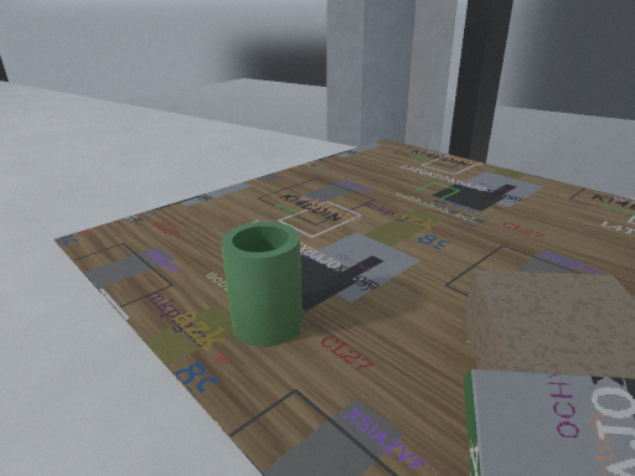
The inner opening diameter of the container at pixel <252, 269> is 2.3 centimeters.
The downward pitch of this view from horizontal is 28°.
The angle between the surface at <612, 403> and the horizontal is 33°.
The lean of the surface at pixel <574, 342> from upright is 90°.
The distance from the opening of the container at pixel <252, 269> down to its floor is 4.0 centimeters.
